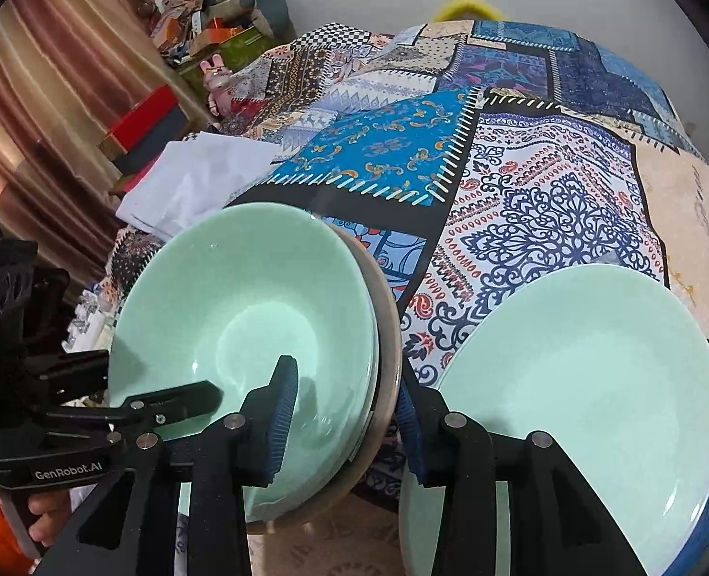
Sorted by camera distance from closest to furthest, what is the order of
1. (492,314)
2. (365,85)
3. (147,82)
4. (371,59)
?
(492,314)
(365,85)
(371,59)
(147,82)

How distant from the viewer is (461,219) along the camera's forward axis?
0.599 ft

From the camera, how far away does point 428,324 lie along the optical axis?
5.95 inches

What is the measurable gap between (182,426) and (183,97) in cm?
168.3

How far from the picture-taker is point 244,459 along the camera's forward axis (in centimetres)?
6.2

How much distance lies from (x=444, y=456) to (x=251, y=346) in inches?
4.58

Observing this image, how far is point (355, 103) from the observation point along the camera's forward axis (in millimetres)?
429

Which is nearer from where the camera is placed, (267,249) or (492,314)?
(492,314)

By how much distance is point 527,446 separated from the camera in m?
0.063

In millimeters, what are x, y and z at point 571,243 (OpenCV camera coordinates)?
(128, -26, 139)

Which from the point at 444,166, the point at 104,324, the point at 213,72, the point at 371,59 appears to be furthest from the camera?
the point at 213,72

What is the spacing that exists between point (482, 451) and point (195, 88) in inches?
69.00

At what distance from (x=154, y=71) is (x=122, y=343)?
5.478 feet

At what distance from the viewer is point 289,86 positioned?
70.3 cm

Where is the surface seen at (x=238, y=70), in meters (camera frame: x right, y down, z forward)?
(-0.523, -1.027, 1.029)

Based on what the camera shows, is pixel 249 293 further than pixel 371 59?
No

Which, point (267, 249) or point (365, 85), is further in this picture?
point (365, 85)

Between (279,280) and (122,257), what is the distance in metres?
0.556

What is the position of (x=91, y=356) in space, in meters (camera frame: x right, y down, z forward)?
(-0.176, 0.045, 0.136)

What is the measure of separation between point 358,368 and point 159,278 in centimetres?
12.7

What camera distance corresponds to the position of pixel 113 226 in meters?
1.110

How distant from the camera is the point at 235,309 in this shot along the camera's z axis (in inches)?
6.34

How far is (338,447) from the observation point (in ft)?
0.265
